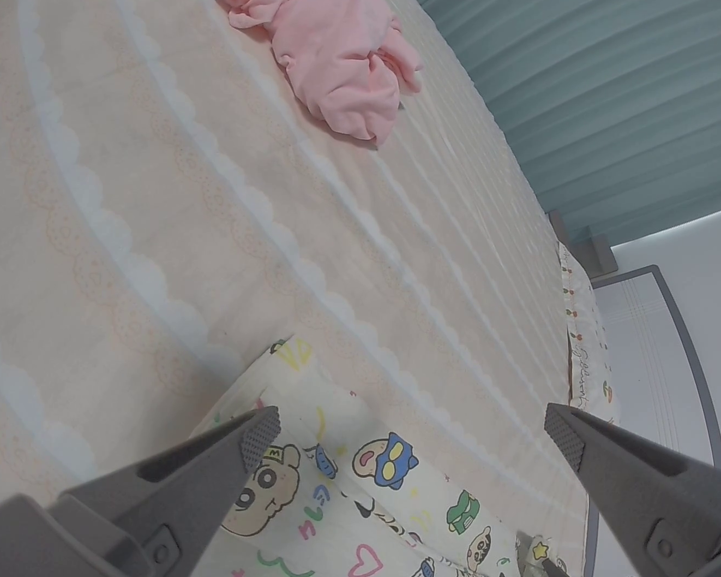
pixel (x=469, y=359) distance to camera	29.3 cm.
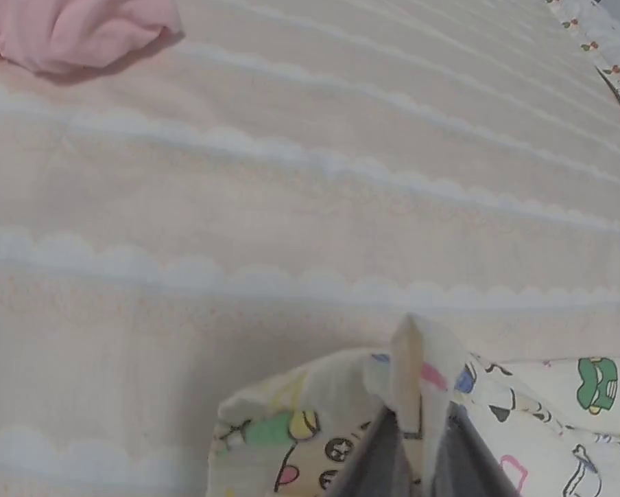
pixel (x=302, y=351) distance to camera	15.6 cm.
